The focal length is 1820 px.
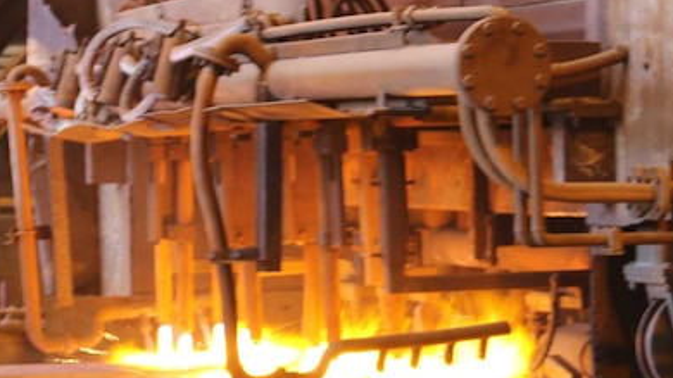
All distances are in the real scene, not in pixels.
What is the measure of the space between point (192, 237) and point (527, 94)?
11.3 feet

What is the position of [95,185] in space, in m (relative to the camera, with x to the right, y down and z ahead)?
(-1.19, -0.02, 9.04)

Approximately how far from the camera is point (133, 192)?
8.42 metres

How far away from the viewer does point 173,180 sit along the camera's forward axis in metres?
8.00

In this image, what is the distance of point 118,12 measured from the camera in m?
7.50

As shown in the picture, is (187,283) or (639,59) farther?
(187,283)

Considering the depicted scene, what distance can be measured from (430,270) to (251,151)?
0.86 m

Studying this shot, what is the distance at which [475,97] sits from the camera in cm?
458

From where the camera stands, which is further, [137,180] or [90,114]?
[137,180]

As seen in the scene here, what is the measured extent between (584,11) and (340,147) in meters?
1.28

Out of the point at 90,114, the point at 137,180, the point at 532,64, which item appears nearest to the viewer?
the point at 532,64

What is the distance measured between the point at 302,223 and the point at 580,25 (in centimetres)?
204

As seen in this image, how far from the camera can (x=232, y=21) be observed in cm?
627

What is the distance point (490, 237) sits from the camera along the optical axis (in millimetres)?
6231

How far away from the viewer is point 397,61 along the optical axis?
4.97m

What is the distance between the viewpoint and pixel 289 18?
585cm

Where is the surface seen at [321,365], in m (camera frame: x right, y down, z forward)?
(-0.05, 0.56, 5.77)

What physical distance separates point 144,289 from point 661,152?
4.22 m

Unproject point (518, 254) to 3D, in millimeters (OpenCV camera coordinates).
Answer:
(653, 235, 6533)

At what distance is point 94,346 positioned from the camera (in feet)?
27.7

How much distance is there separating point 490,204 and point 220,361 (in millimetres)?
1839

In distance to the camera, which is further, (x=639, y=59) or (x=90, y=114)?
(x=90, y=114)

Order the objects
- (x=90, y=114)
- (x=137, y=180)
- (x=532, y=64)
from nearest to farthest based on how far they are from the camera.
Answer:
(x=532, y=64)
(x=90, y=114)
(x=137, y=180)
